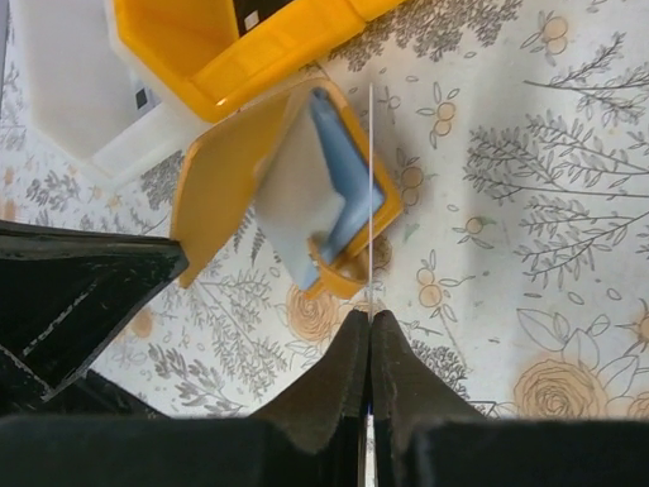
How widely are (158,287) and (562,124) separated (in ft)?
0.642

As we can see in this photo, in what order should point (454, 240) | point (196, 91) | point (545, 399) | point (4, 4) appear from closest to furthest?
point (545, 399), point (454, 240), point (196, 91), point (4, 4)

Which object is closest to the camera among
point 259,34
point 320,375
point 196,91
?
point 320,375

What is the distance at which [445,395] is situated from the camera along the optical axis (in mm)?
86

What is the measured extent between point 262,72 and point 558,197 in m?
0.166

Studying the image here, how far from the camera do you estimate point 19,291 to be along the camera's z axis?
0.721 feet

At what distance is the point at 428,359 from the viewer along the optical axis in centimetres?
27.1

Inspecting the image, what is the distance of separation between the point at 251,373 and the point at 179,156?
0.543ft

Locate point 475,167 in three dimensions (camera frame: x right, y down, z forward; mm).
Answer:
(72, -36, 256)

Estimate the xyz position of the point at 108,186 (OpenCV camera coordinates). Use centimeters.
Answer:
(-15.2, -4.0, 40.4)

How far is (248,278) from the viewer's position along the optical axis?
357 mm

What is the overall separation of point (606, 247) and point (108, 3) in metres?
0.289

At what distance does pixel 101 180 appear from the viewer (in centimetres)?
40.1

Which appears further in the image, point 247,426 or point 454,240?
point 454,240

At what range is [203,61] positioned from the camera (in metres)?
0.332

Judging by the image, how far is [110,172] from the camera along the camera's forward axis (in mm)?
394

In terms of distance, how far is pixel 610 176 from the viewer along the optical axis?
0.216 meters

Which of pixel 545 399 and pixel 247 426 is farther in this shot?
pixel 545 399

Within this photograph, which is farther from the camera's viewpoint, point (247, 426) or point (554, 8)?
point (554, 8)

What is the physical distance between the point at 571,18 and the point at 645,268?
11.1 centimetres

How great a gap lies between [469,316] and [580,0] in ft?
0.485

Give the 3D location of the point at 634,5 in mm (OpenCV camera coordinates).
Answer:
(126, -97, 211)

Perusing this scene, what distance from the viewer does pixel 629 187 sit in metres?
0.211
